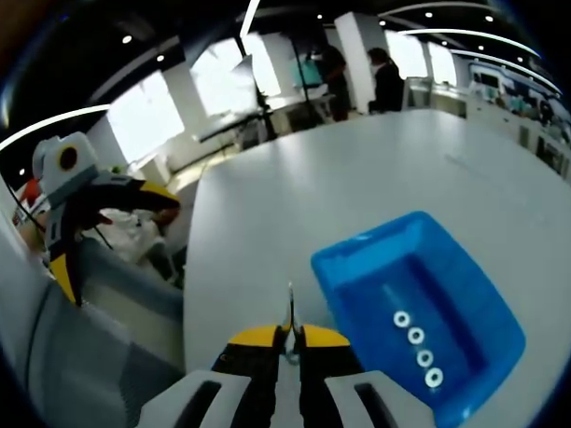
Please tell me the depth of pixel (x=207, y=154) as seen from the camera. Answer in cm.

379.7 centimeters.

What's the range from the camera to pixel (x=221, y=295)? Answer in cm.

21.2 centimeters.

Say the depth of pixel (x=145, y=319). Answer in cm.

17.1 centimeters.

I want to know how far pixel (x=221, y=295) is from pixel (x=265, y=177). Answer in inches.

11.3 inches.

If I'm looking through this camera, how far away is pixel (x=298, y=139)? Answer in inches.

24.3 inches.

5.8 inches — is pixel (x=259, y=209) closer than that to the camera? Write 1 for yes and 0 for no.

0

